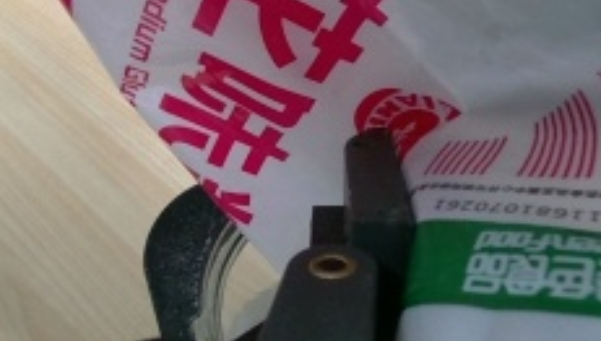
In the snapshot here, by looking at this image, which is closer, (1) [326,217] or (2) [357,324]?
(2) [357,324]

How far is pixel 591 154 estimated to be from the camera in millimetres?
68

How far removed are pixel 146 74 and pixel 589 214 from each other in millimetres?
71

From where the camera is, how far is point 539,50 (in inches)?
2.77

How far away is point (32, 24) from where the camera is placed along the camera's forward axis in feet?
1.061

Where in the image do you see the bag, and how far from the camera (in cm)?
(599, 22), 6.4 cm

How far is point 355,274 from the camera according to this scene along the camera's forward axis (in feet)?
0.222

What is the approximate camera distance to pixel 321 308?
0.063 m

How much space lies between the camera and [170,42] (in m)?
0.092

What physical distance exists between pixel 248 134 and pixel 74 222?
166mm

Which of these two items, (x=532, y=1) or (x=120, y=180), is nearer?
(x=532, y=1)

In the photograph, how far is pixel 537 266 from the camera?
0.061 m

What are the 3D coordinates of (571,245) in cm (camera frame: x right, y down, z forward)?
(3.0, 0.8, 6.1)

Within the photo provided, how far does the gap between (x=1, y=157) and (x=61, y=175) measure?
0.036 m

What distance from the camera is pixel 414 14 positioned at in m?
0.075

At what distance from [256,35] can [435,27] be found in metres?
0.028

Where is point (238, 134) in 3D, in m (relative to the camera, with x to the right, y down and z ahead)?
(-0.011, -0.006, 0.099)

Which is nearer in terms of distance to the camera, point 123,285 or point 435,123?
point 435,123
